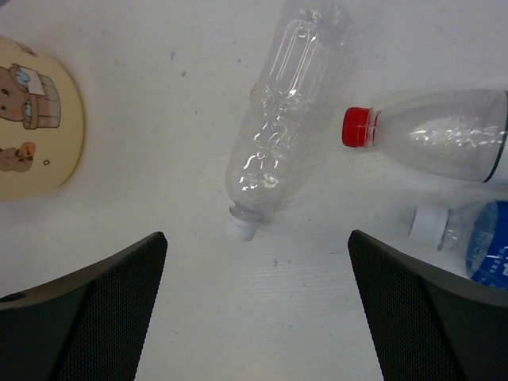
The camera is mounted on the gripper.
1. Would shifting the blue label @ (487,250) a little to the left in the picture bring it closer to the bottle @ (290,94) there?
yes
2. Seen from the camera, does reaching the blue label @ (487,250) from its left put the hand between the bottle @ (290,94) and the blue label @ (487,250)?
yes
3. Suppose someone stood far beyond both objects, looking straight back toward the camera. Which would be farther from them, the blue label @ (487,250) or the bottle @ (290,94)?
the blue label
4. Assuming identical actual sizes, which would cover fewer pixels: the bottle @ (290,94) or the blue label @ (487,250)?
the bottle
